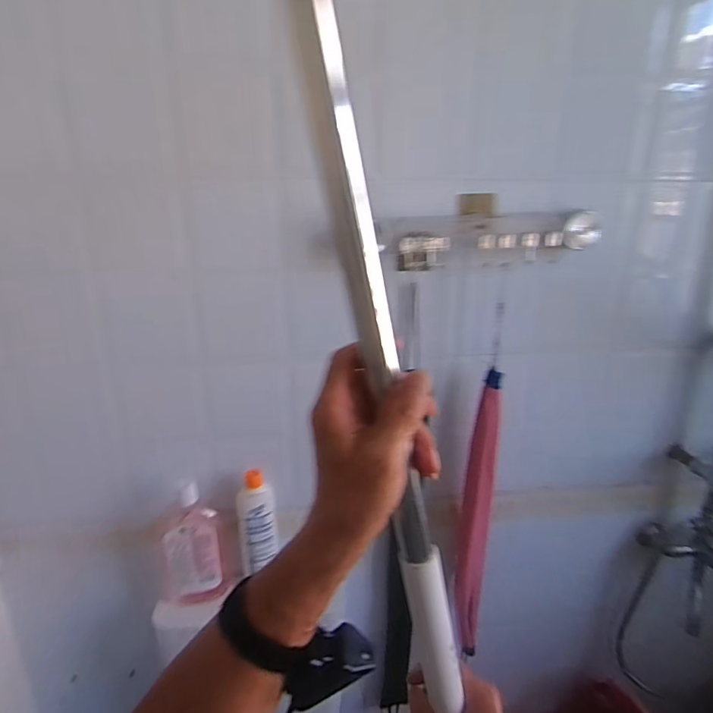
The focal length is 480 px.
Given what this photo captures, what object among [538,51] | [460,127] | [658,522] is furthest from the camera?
[658,522]

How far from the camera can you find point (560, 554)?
1.013 metres

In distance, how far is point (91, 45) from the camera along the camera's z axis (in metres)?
0.653

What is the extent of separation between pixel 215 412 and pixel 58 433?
27.9 centimetres

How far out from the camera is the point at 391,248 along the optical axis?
0.732 m

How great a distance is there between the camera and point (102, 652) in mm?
1009

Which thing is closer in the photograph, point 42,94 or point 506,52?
point 42,94

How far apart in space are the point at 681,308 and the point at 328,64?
86.7cm

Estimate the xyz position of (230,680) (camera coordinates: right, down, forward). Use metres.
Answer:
(-0.086, 0.221, 0.325)

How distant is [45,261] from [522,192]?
79.2cm

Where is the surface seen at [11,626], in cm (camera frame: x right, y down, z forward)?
(-65.2, 51.0, 90.1)

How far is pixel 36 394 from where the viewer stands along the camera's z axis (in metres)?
0.805

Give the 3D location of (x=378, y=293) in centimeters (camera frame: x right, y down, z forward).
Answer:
(1.4, -3.9, 30.0)

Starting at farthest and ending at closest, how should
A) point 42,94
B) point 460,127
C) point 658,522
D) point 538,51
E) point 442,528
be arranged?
point 658,522 > point 442,528 > point 460,127 > point 538,51 > point 42,94

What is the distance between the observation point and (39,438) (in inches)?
32.80

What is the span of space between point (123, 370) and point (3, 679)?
610mm

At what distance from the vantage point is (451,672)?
1.268 ft

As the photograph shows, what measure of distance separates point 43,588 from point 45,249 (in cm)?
67.1

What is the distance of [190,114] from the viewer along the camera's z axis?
0.691m

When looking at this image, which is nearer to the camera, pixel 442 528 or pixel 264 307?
pixel 264 307

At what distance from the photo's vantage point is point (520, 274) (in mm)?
787

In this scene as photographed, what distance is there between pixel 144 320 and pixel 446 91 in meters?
0.631

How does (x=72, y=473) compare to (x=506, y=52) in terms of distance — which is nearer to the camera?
(x=506, y=52)
